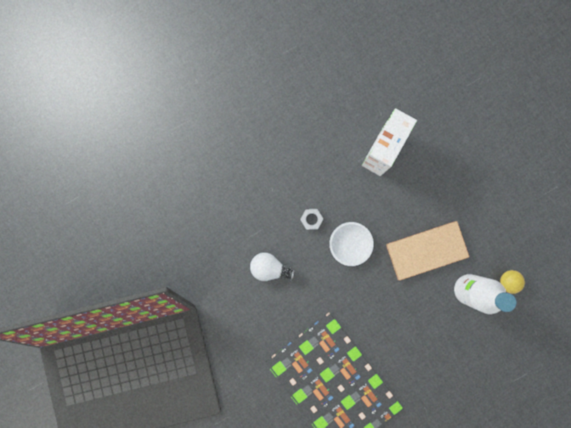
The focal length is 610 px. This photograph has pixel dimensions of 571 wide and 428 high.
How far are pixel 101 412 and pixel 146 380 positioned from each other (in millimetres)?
108

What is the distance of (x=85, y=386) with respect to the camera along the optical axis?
47.92 inches

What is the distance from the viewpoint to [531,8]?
3.995ft

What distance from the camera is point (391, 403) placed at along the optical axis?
119.3cm

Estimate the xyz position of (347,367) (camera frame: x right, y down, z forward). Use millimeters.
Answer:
(121, 302, 1199)

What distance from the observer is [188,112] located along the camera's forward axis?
124.1 cm

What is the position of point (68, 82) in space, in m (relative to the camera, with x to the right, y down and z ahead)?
(-0.439, -0.266, 1.253)

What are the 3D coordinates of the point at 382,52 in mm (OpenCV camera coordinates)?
(196, -327, 1228)

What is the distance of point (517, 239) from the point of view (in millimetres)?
1203

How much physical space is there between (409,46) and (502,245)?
442 millimetres

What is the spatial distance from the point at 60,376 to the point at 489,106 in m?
1.006

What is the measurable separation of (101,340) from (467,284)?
717mm

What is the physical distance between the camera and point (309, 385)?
1.201 metres

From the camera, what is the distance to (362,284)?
3.981 ft

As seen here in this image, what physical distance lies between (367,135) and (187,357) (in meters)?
0.568

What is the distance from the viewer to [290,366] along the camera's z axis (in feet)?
3.950

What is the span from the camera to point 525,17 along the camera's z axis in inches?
47.94

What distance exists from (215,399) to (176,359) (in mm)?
110
